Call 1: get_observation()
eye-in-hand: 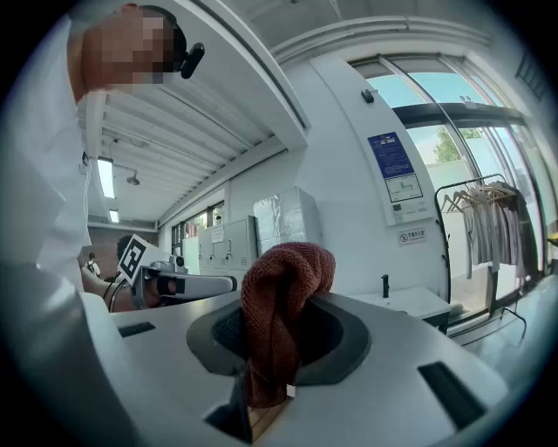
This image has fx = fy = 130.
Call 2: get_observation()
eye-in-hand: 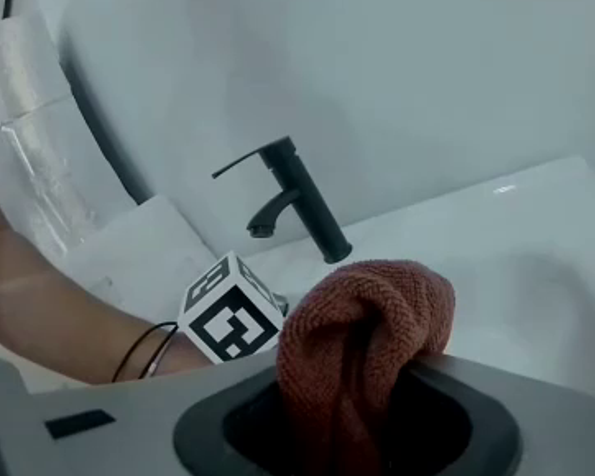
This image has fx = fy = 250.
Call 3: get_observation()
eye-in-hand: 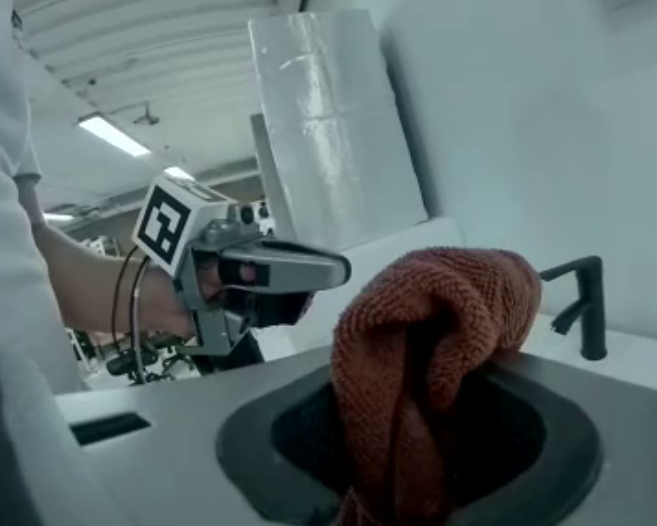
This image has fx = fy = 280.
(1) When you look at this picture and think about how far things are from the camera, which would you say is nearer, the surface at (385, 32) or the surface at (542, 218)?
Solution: The surface at (542, 218).
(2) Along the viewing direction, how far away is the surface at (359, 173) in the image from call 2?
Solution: 1.2ft.
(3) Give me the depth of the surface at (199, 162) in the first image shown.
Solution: 5.8ft.
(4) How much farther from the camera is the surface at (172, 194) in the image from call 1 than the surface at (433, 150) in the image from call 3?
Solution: 5.8ft.
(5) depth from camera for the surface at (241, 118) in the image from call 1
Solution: 3.9ft.
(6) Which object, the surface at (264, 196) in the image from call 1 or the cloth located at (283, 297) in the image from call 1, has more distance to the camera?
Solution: The surface at (264, 196) in the image from call 1.
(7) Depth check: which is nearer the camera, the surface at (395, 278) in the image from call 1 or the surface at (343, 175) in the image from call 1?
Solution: The surface at (395, 278) in the image from call 1.
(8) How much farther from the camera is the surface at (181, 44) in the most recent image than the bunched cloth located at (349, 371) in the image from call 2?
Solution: 5.6ft.
